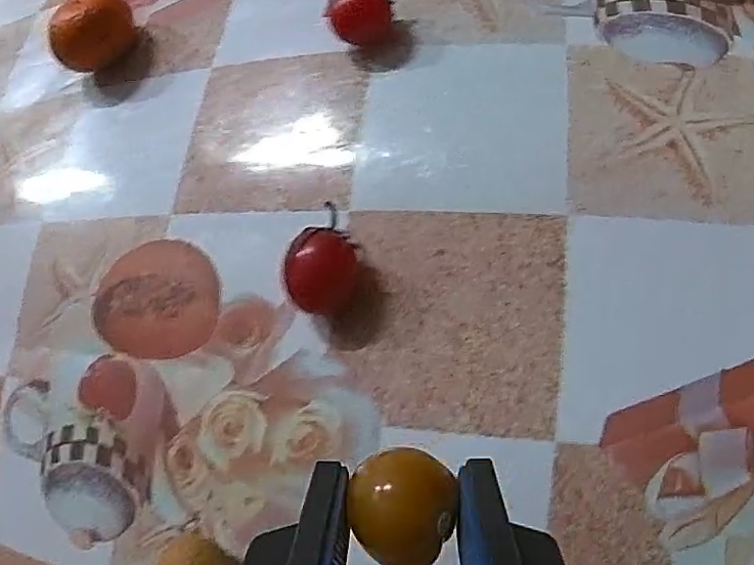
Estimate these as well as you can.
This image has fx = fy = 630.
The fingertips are four centimetres off the table.
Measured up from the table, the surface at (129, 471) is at zero centimetres.
